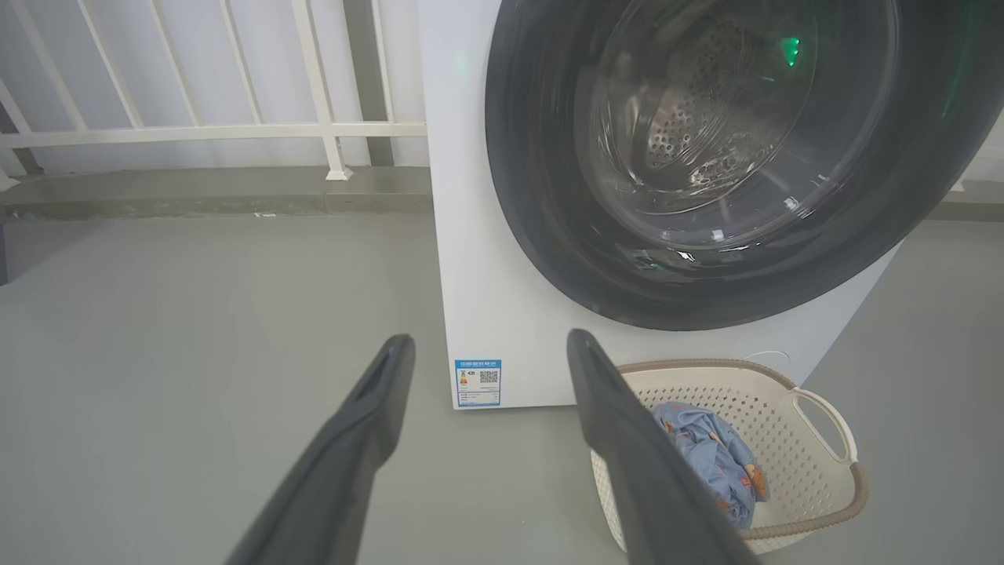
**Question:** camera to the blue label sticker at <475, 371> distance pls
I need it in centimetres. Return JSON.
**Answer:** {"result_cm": 52.5}

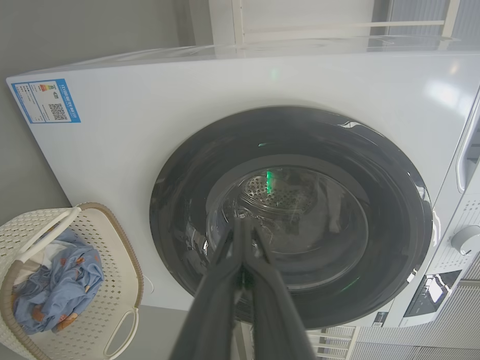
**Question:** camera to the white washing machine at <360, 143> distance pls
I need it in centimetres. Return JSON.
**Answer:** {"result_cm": 32.3}

